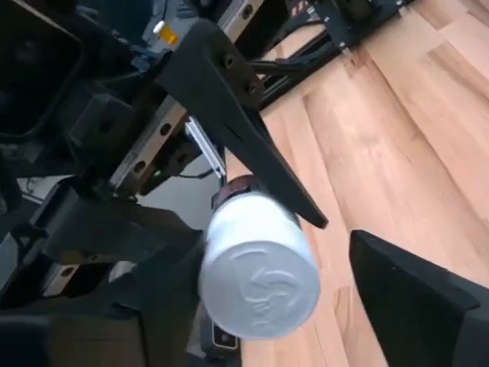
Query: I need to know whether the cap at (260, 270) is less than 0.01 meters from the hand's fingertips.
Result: No.
